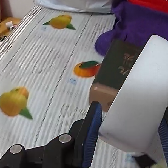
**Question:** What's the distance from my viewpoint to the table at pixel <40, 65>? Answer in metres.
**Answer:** Estimated at 0.342 m.

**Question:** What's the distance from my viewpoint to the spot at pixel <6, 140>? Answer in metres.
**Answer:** Estimated at 0.251 m.

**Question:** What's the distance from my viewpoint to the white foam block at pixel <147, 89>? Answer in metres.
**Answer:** Estimated at 0.093 m.

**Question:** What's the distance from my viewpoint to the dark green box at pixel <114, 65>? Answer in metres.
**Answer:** Estimated at 0.267 m.

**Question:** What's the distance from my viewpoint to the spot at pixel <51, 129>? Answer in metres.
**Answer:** Estimated at 0.267 m.

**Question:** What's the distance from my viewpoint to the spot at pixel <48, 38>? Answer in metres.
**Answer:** Estimated at 0.386 m.

